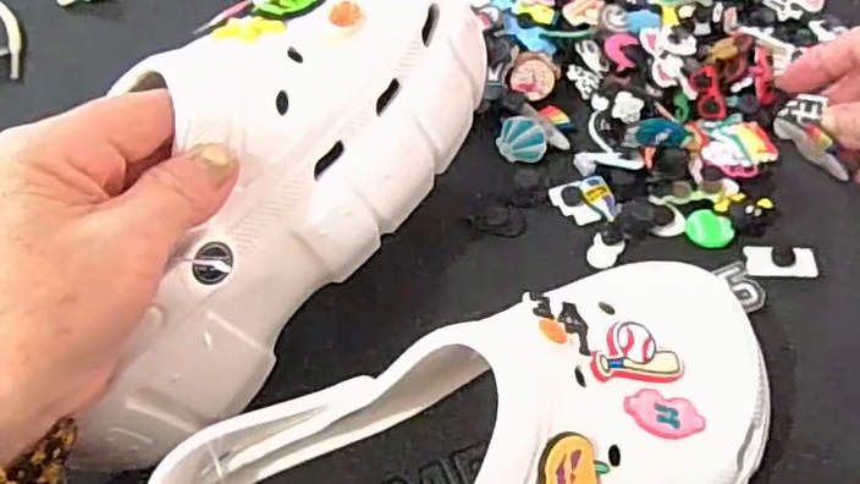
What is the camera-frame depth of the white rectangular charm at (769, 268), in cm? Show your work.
Opposite edges: (745, 262), (816, 263)
Actual span across the line of sight ≈ 3.6 cm
Span in pixels = √((816 - 745)² + (263 - 262)²) = 71 px
Focal length ≈ 760 px
Depth = focal length × actual span / span in pixels = 760 × 3.6 / 71 = 38.5 cm
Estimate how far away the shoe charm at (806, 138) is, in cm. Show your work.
Opposite edges: (776, 114), (850, 172)
Actual span across the line of sight ≈ 4.7 cm
Span in pixels = √((850 - 776)² + (172 - 114)²) = 94 px
Depth = focal length × actual span / span in pixels = 760 × 4.7 / 94 = 38.0 cm
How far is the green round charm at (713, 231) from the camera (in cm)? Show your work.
Opposite edges: (684, 231), (735, 231)
Actual span across the line of sight ≈ 2.6 cm
Span in pixels = 735 - 684 = 51 px
Depth = focal length × actual span / span in pixels = 760 × 2.6 / 51 = 38.7 cm
